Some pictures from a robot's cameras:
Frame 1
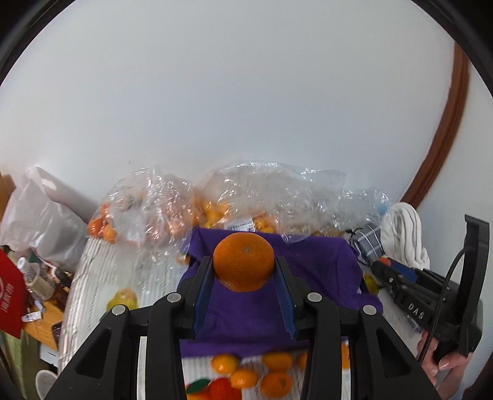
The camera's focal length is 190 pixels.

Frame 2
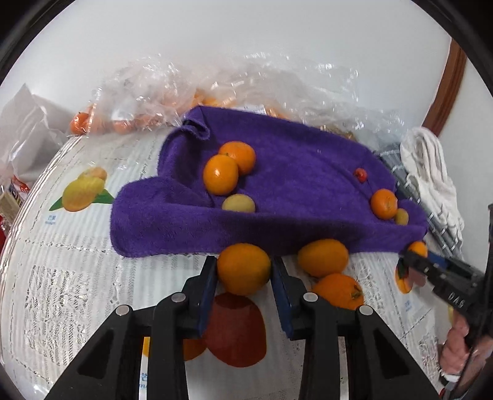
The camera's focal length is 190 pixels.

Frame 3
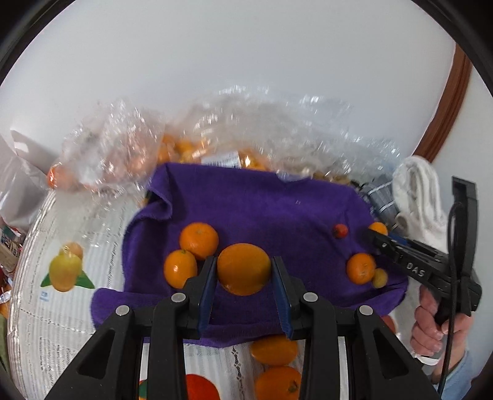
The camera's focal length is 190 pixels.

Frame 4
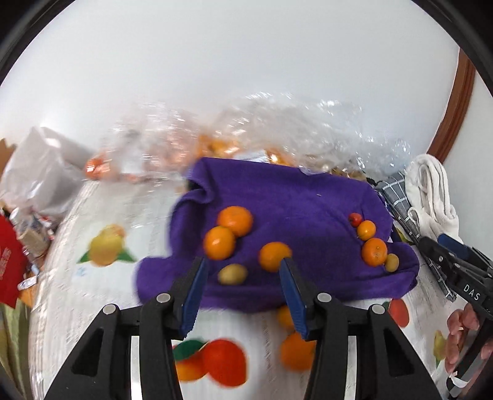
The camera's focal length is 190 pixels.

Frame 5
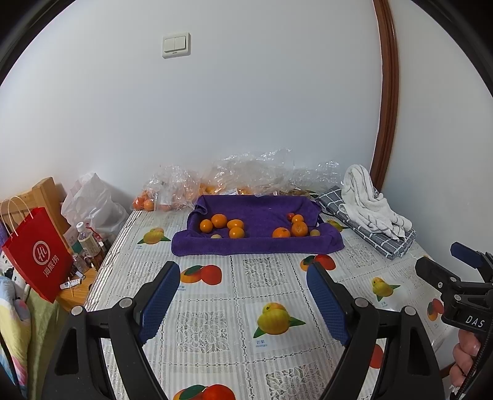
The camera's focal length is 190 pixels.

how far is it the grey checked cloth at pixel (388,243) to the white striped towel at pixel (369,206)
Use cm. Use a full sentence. The real-world distance between the grey checked cloth at pixel (388,243) and the white striped towel at pixel (369,206) is approximately 12.0 cm.
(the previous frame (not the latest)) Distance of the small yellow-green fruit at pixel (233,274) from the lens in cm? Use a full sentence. The small yellow-green fruit at pixel (233,274) is at a depth of 17.6 cm.
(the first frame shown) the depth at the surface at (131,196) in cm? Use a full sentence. The surface at (131,196) has a depth from the camera of 28.6 cm.
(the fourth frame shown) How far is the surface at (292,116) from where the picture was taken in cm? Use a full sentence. The z-distance from the camera to the surface at (292,116) is 31.6 cm.
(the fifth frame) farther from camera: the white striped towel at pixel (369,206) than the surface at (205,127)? no
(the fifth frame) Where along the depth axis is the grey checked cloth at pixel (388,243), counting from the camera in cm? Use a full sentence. Relative to the camera, the grey checked cloth at pixel (388,243) sits at a depth of 38.6 cm.
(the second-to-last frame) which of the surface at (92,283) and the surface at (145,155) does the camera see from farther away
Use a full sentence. Between the surface at (92,283) and the surface at (145,155), the more distant from the lens is the surface at (145,155).
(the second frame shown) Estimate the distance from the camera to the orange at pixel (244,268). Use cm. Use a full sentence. The picture puts the orange at pixel (244,268) at a depth of 10.5 cm.
